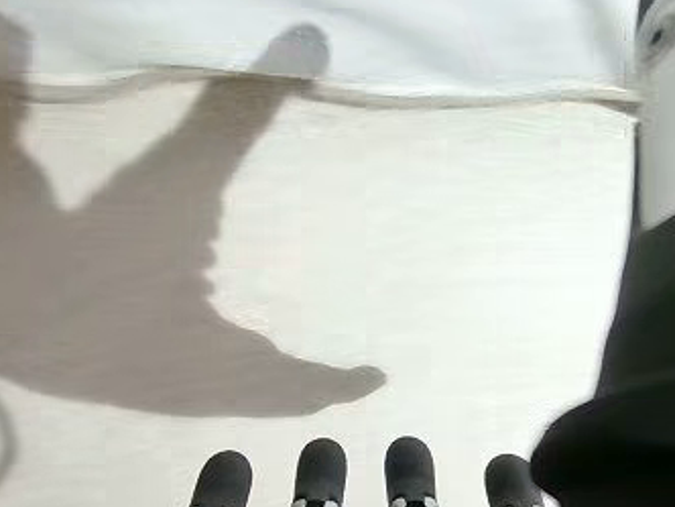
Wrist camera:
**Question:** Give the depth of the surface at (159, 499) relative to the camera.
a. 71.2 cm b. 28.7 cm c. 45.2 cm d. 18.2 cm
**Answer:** d

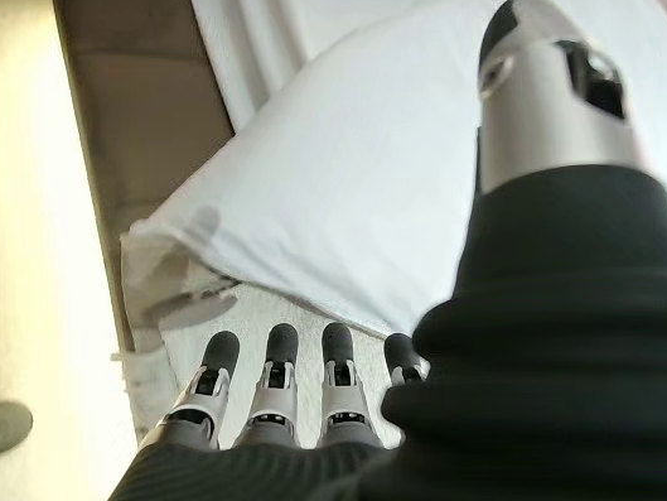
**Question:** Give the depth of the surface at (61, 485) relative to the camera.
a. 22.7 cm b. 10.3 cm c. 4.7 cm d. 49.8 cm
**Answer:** d

